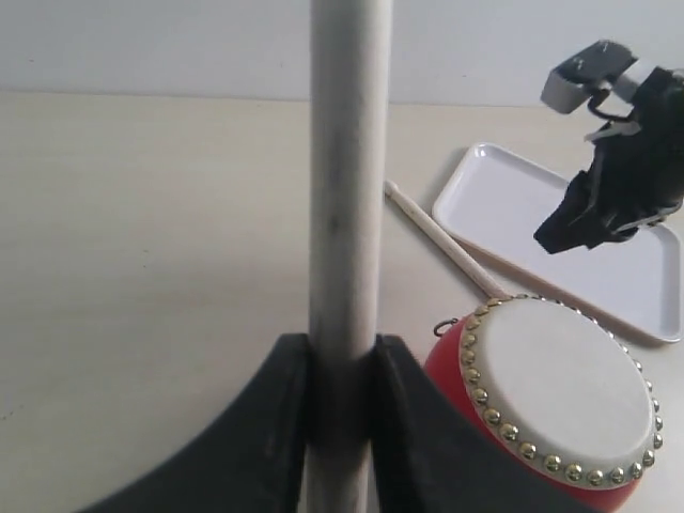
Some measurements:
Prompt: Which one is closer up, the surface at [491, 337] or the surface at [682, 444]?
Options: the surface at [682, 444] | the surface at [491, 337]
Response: the surface at [491, 337]

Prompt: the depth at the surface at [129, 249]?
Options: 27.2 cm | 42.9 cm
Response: 42.9 cm

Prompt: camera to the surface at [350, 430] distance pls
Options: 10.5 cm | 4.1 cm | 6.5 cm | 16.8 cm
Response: 10.5 cm

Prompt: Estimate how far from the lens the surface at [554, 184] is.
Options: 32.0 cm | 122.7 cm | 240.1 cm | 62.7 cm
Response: 62.7 cm

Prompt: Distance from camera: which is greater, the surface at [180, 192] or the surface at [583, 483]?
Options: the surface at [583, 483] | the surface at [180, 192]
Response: the surface at [180, 192]

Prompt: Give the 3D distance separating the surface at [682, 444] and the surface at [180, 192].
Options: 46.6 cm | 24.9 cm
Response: 46.6 cm

